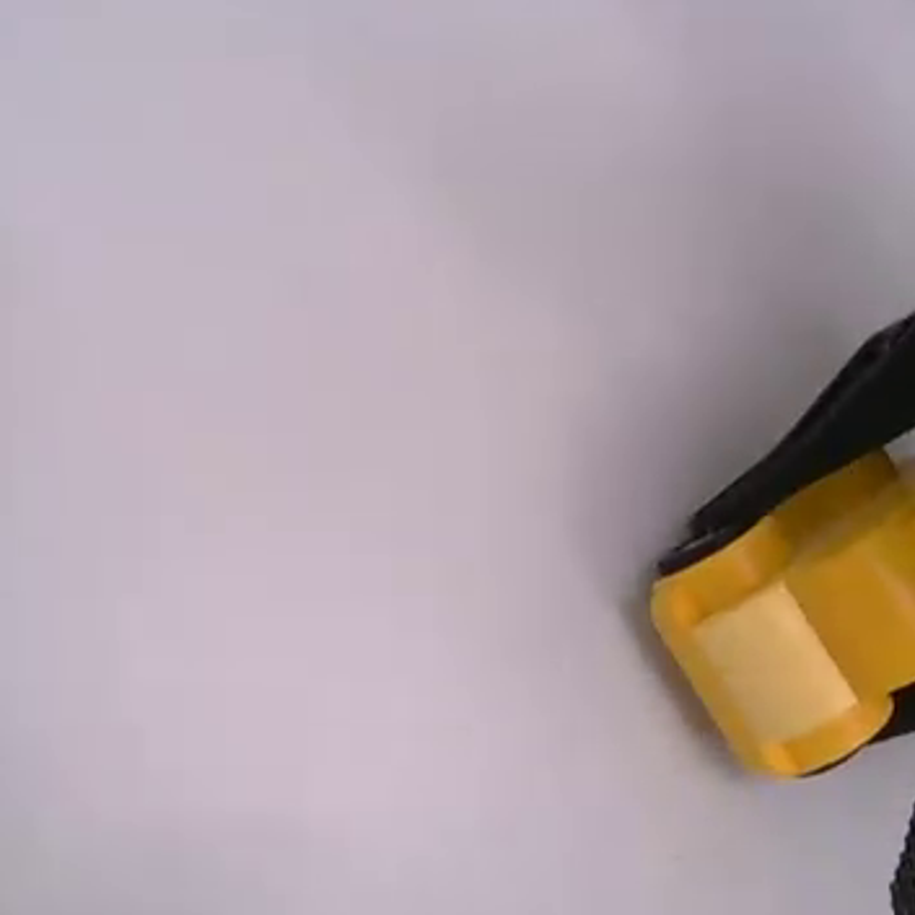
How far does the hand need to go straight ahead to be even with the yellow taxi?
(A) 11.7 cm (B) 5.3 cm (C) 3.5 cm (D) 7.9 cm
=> (A) 11.7 cm
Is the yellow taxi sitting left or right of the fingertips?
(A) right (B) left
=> (A) right
